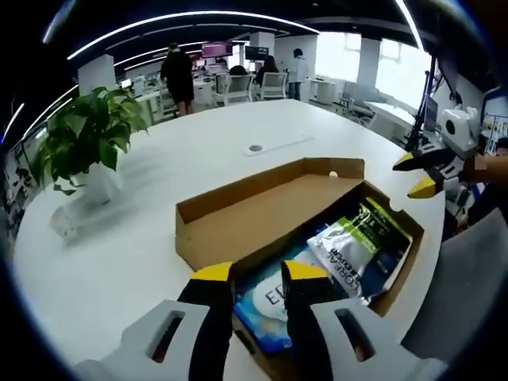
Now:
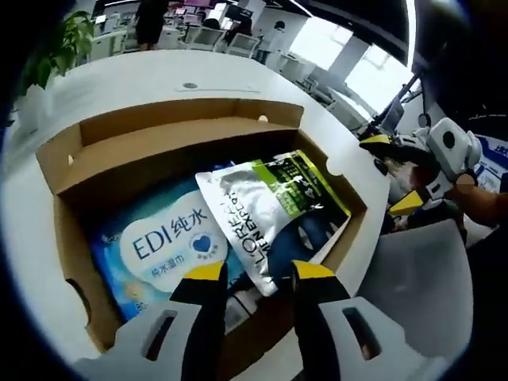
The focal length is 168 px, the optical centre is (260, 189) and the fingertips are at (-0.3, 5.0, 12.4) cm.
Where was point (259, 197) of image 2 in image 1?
[350, 246]
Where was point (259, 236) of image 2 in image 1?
[354, 272]
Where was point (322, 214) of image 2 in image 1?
[392, 246]
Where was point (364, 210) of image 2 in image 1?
[422, 233]
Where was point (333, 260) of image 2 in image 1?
[402, 277]
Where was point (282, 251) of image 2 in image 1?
[369, 278]
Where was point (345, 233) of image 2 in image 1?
[409, 255]
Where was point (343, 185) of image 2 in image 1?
[404, 217]
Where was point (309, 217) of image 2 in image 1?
[384, 250]
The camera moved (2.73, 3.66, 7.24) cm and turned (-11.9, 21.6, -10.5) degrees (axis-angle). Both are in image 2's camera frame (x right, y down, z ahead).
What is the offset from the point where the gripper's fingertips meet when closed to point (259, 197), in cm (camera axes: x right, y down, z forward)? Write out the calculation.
Same point in image 1: (350, 246)
Lens distortion: too large to triangulate
Depth by eye ≈ 15.7 cm
Right of the camera = (x − centre x) × depth ÷ focal length = (259 − 260) × 15.7 ÷ 168 = -0.1 cm
Down from the camera = (y − centre y) × depth ÷ focal length = (197 − 189) × 15.7 ÷ 168 = 0.7 cm
From the fingertips = (right, down, depth) − fingertips = (-0.1, 0.7, 15.7) − (-0.3, 5.0, 12.4) = (0.2, -4.3, 3.3) cm
Between the fingers? no
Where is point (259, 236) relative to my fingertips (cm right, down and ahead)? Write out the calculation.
Same point in image 1: (354, 272)
Lens distortion: too large to triangulate
Depth by eye ≈ 13.6 cm
Right of the camera = (x − centre x) × depth ÷ focal length = (259 − 260) × 13.6 ÷ 168 = -0.1 cm
Down from the camera = (y − centre y) × depth ÷ focal length = (236 − 189) × 13.6 ÷ 168 = 3.8 cm
From the fingertips = (right, down, depth) − fingertips = (-0.1, 3.8, 13.6) − (-0.3, 5.0, 12.4) = (0.2, -1.2, 1.2) cm
Between the fingers? maybe
